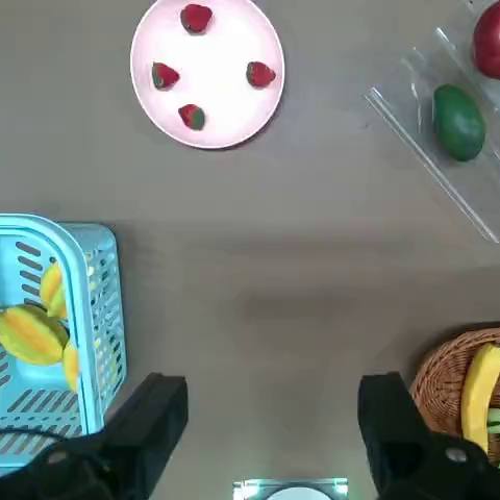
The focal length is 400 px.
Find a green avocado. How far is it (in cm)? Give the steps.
Pixel: (459, 127)
Edges: (439, 87), (474, 157)
Apparent span = √((474 - 439)² + (157 - 87)²) = 78 px
Real span ≈ 9.7 cm
Depth = focal length × real span / apparent span = 400 × 9.7 / 78 = 49.7 cm
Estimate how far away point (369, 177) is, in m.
0.58
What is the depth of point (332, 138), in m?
0.56
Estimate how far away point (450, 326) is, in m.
0.64
